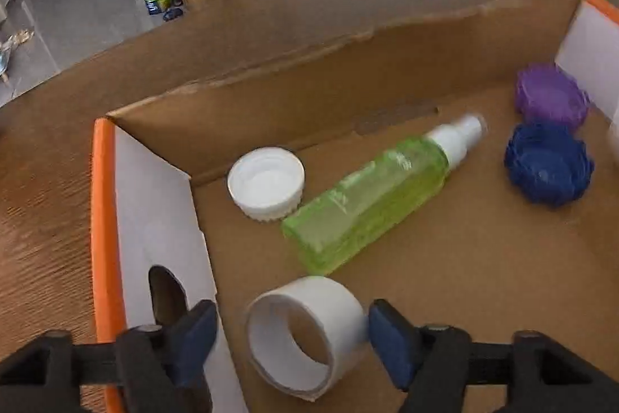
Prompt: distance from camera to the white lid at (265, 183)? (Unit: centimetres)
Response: About 21.9 centimetres from the camera.

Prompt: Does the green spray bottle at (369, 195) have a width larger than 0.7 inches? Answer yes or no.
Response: yes

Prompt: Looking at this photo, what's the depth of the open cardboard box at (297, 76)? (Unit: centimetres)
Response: Roughly 21.1 centimetres from the viewpoint.

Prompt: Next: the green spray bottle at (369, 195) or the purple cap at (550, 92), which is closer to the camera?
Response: The green spray bottle is closer to the camera.

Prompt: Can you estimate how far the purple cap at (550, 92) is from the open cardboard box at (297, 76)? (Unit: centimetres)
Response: Around 16.1 centimetres, point to point.

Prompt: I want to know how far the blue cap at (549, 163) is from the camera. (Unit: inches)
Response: It's 7.8 inches away.

